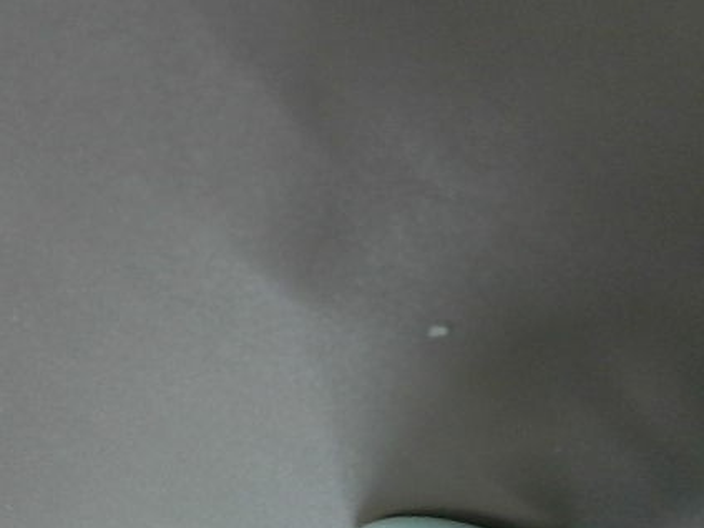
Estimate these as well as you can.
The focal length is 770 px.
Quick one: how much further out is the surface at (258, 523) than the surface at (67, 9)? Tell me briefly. The surface at (258, 523) is farther by 106 mm.
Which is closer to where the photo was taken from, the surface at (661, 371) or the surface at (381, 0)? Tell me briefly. The surface at (381, 0) is nearer the lens.
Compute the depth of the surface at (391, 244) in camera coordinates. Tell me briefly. That's 112 mm.
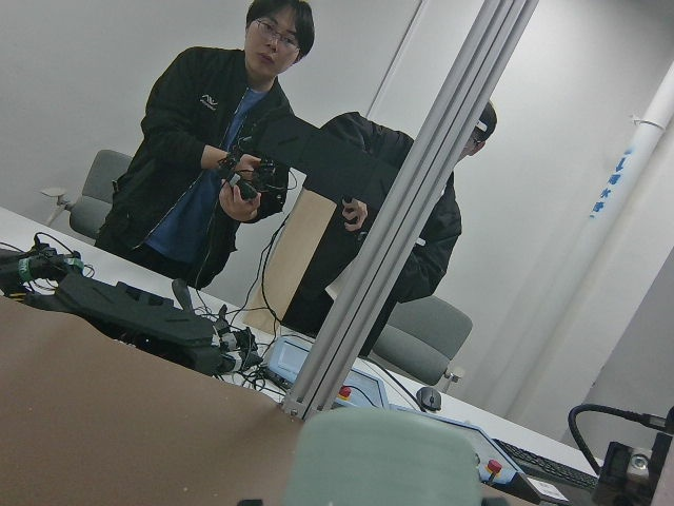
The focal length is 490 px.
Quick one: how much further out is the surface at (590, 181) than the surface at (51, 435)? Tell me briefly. The surface at (590, 181) is farther by 2229 mm.
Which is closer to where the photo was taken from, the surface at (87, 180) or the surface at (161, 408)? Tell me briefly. The surface at (161, 408) is nearer the lens.
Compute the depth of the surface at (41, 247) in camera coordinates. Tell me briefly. That's 920 mm.
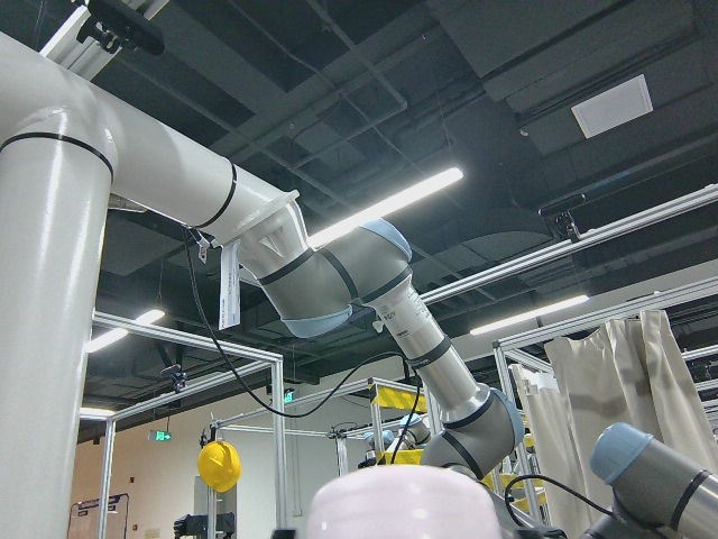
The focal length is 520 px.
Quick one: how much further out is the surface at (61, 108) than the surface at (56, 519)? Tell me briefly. The surface at (61, 108) is farther by 129 mm.
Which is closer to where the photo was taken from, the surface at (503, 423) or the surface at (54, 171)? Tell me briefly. The surface at (54, 171) is nearer the lens.
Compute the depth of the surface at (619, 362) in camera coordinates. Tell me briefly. That's 1755 mm.
